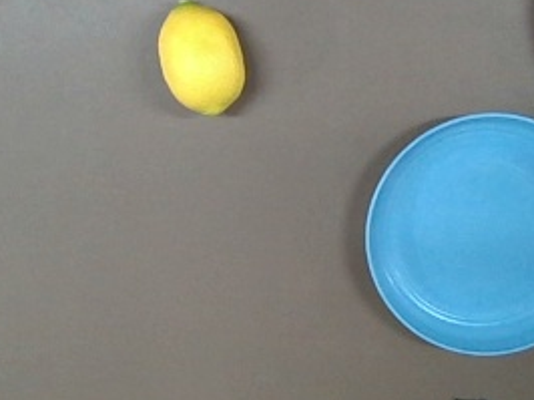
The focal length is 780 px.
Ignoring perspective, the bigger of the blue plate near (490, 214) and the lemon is the blue plate.
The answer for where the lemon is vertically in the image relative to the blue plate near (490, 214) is up.
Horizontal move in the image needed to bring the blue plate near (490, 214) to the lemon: left.
